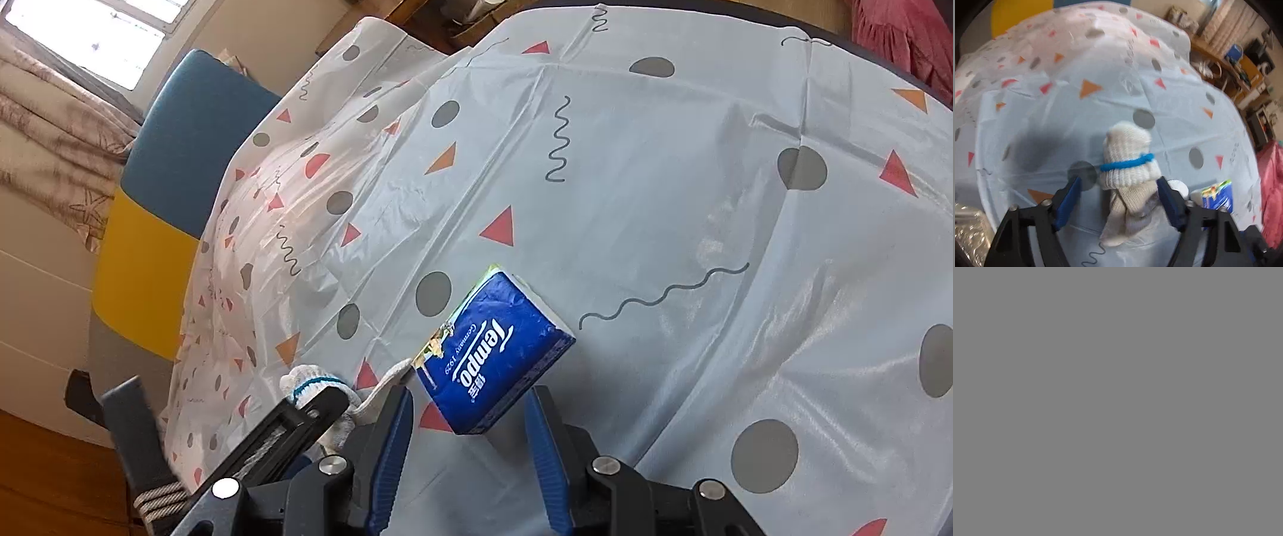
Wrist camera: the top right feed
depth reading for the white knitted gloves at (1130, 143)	9.1 centimeters
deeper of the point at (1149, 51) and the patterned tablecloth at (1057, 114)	the point at (1149, 51)
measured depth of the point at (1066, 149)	13.0 centimeters
